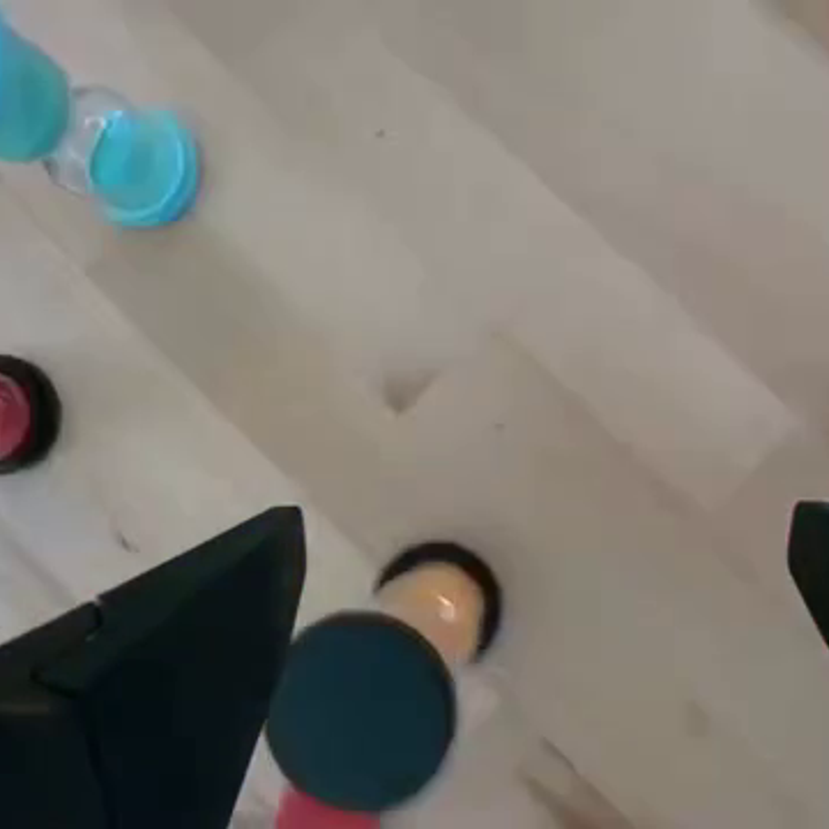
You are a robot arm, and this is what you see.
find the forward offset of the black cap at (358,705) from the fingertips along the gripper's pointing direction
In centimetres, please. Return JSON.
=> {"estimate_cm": 3.9}
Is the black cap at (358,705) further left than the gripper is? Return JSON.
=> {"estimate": true}
